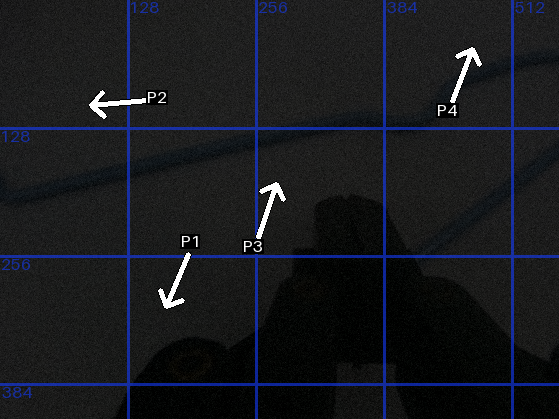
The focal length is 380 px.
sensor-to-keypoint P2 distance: 15.1 centimeters
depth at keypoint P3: 13.0 centimeters
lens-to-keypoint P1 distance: 12.3 centimeters
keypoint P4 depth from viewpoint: 13.3 centimeters
